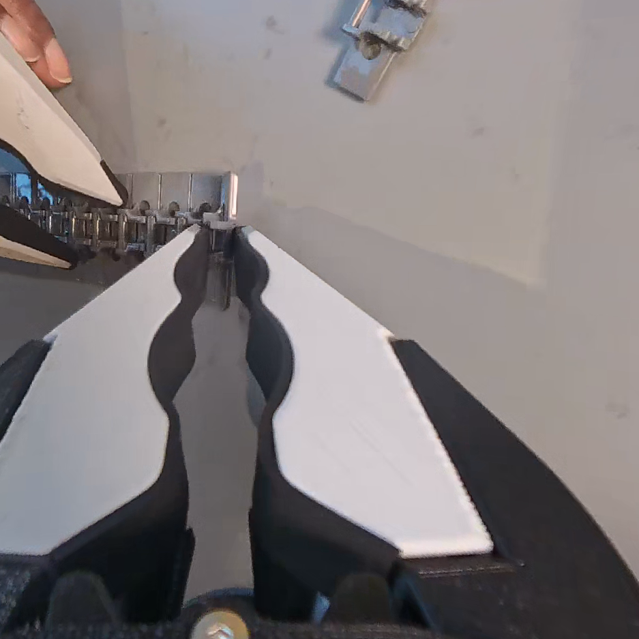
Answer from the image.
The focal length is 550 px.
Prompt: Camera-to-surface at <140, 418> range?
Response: approximately 0.08 metres

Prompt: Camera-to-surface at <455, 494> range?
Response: approximately 0.07 metres

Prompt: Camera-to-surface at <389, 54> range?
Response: approximately 0.13 metres

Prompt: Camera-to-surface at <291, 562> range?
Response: approximately 0.08 metres

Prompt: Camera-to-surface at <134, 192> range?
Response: approximately 0.17 metres

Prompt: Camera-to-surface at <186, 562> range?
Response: approximately 0.18 metres

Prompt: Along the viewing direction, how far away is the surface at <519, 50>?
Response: approximately 0.13 metres

